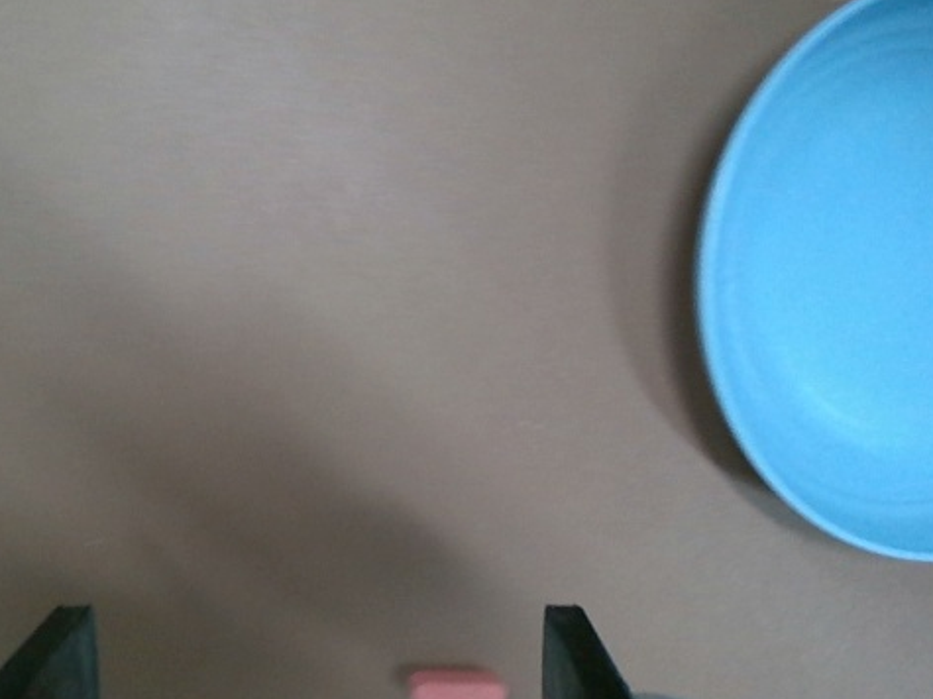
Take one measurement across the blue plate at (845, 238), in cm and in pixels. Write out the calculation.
Actual span ≈ 17.1 cm
Edges: (844, 8), (844, 538)
Apparent span = 538 − 8 = 530 px
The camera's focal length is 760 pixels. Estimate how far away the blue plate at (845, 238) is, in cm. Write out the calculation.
Distance = focal length × actual span ÷ apparent span = 760 × 17.1 ÷ 530 = 24.5 cm
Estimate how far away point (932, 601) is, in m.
0.288
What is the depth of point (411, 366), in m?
0.251
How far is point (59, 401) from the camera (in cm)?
23.7
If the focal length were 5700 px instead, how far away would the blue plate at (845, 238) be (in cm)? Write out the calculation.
Distance = focal length × actual span ÷ apparent span = 5700 × 17.1 ÷ 530 = 183.9 cm
